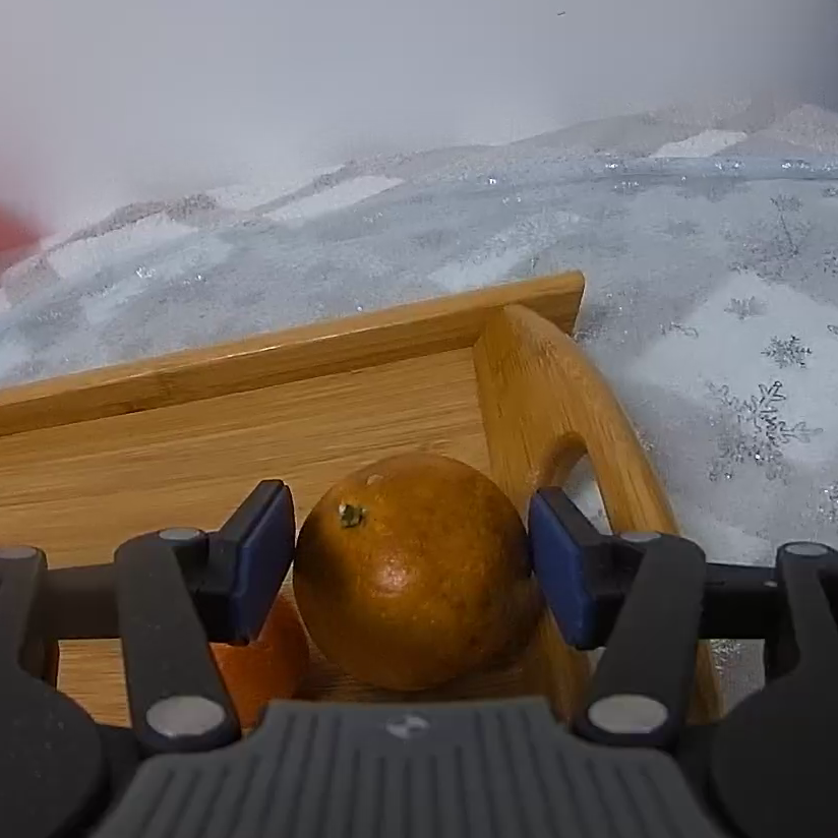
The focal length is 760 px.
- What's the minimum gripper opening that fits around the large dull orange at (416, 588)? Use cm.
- Roughly 4 cm
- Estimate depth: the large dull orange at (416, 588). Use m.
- Roughly 0.12 m
